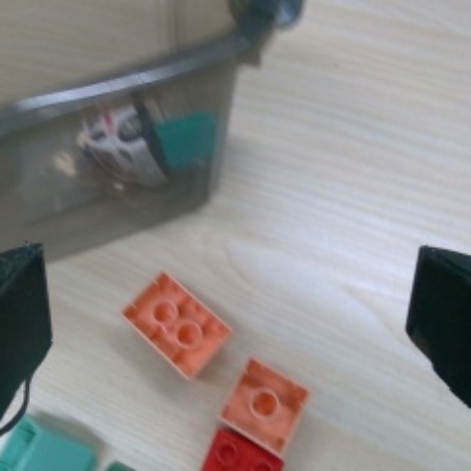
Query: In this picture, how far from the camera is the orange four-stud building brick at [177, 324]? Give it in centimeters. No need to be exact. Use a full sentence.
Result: The orange four-stud building brick at [177, 324] appears at a camera distance of 21cm.
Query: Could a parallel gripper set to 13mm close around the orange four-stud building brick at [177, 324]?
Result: nope
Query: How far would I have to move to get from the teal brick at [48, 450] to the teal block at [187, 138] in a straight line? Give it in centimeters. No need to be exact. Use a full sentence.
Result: In the real scene, the teal brick at [48, 450] and the teal block at [187, 138] are separated by 15cm, point to point.
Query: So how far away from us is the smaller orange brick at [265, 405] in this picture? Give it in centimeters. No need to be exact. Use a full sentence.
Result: The distance between the lens and the smaller orange brick at [265, 405] is 19cm.
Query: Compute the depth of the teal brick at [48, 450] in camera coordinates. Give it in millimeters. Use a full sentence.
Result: Seen from the camera, the teal brick at [48, 450] lies at a depth of 183mm.
